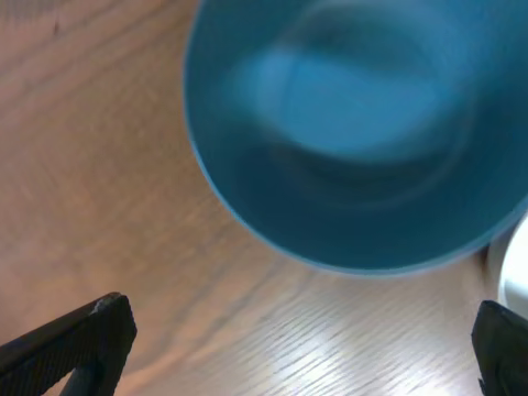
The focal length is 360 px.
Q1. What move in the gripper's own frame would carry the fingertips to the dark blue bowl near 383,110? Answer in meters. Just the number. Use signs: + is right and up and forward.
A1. +0.050, +0.030, +0.142

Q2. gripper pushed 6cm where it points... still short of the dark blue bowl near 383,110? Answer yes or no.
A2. yes

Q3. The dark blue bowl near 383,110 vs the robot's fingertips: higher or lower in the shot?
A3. higher

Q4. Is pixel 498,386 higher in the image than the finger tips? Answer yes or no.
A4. no

